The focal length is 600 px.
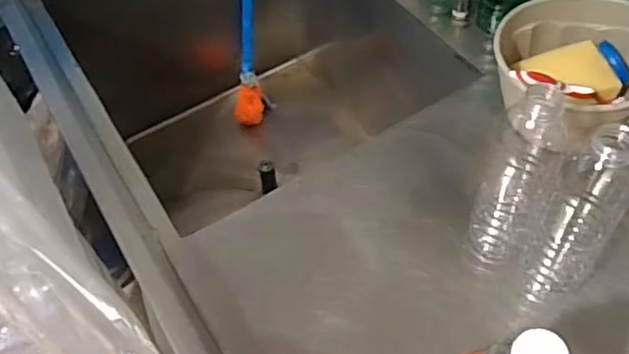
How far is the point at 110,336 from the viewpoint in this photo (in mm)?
476

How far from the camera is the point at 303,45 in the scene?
1283 mm

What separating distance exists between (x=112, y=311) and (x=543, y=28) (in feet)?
1.845

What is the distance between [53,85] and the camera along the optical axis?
31.74 inches

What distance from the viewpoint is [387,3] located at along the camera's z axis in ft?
2.962

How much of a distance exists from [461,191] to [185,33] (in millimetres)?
767

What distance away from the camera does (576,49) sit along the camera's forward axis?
0.675m

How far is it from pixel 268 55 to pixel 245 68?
61 millimetres

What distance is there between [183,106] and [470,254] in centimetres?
82.5

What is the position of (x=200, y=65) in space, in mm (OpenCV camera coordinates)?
(-244, -238, 1287)

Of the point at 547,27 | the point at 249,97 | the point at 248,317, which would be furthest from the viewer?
the point at 249,97

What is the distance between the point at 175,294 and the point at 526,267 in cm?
35.6

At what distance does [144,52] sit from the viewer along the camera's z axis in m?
1.146

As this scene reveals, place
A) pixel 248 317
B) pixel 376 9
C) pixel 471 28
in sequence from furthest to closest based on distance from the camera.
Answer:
pixel 376 9, pixel 471 28, pixel 248 317

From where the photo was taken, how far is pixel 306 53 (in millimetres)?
1297

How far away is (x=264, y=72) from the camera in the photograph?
1.259 m

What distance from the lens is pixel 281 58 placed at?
49.94 inches

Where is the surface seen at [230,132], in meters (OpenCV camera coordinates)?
(-0.196, -0.103, 1.405)

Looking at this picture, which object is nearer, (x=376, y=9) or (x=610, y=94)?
(x=610, y=94)

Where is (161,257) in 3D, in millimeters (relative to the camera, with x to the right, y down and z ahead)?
(-163, 86, 640)

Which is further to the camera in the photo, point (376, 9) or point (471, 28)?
point (376, 9)

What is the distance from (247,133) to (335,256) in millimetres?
642

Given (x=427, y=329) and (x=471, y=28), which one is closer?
(x=427, y=329)
